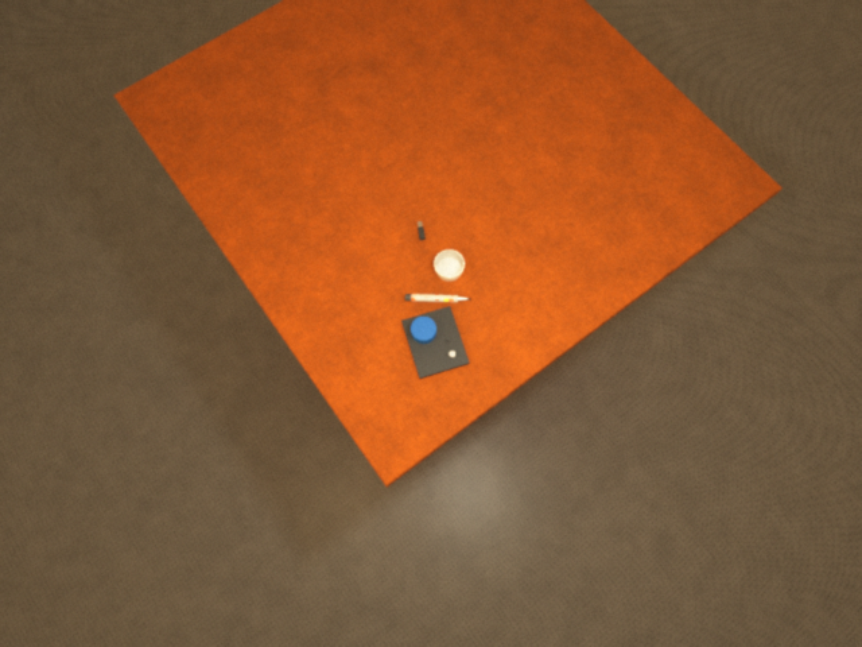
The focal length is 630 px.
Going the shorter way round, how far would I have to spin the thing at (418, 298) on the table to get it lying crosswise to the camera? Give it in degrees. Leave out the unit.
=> 2
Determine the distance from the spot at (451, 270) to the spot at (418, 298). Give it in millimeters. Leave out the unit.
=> 90
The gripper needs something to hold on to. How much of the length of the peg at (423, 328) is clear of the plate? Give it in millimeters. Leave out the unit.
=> 22
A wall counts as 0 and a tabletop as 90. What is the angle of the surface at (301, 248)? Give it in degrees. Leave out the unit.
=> 90
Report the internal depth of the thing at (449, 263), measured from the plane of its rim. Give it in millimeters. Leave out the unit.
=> 26
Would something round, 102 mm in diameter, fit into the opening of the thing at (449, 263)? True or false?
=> False
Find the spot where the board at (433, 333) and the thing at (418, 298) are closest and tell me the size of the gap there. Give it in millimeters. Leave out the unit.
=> 8
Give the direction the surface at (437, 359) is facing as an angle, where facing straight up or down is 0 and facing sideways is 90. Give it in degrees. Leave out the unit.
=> 0
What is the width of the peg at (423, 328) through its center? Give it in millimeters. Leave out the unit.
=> 46
